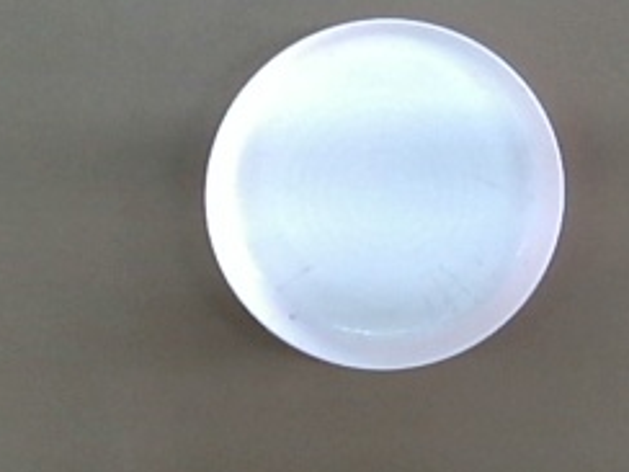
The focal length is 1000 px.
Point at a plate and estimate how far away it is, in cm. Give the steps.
Pixel: (385, 186)
Edge pixels: (207, 193), (563, 193)
Size in the image = 563 - 207 = 356 px
Actual size ~ 18.4 cm
Distance from the camera = focal length * actual size / size in the image = 1000 * 18.4 / 356 = 51.7 cm
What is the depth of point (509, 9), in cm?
51.4
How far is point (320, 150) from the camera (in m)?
0.524
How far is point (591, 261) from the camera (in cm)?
54.3
